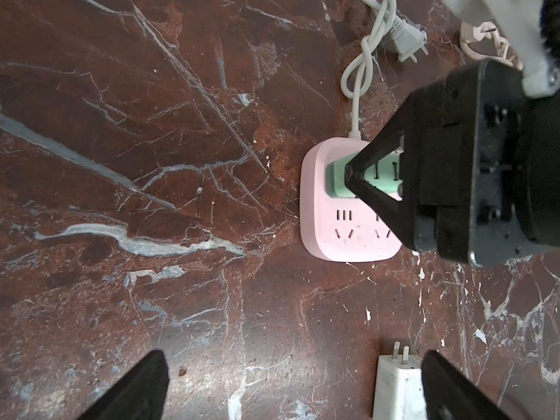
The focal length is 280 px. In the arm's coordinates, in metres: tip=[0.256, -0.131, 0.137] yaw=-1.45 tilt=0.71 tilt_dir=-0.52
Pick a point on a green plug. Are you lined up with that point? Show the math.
Green plug: at (382, 175)
Going straight down, the gripper lands at: (216, 296)
Gap right in the picture ≈ 0.092 m
Gap up in the picture ≈ 0.080 m
Picture right, in the arm's axes = (cos(yaw), sin(yaw)) = (cos(-1.45), sin(-1.45)) = (0.121, -0.993)
Picture up, in the arm's axes = (-sin(yaw), cos(yaw)) = (0.993, 0.121)
Move = gap right · picture right + gap up · picture up = 0.092 · (0.121, -0.993) + 0.080 · (0.993, 0.121) = (0.091, -0.082) m
New position = tip + move = (0.256, -0.131) + (0.091, -0.082) = (0.347, -0.213) m
Length of the move = √(0.091² + (-0.082)²) = 0.122 m
Lined up (within 0.02 m)? 0.122 ≥ 0.02, so no
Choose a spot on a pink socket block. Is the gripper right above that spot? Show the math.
Pink socket block: at (344, 231)
Going straight down, the gripper lands at: (216, 296)
Gap right in the picture ≈ 0.096 m
Gap up in the picture ≈ 0.046 m
Picture right, in the arm's axes = (cos(yaw), sin(yaw)) = (cos(-1.45), sin(-1.45)) = (0.121, -0.993)
Picture up, in the arm's axes = (-sin(yaw), cos(yaw)) = (0.993, 0.121)
Move = gap right · picture right + gap up · picture up = 0.096 · (0.121, -0.993) + 0.046 · (0.993, 0.121) = (0.057, -0.090) m
New position = tip + move = (0.256, -0.131) + (0.057, -0.090) = (0.313, -0.221) m
Length of the move = √(0.057² + (-0.090)²) = 0.107 m
Lined up (within 0.02 m)? 0.107 ≥ 0.02, so no
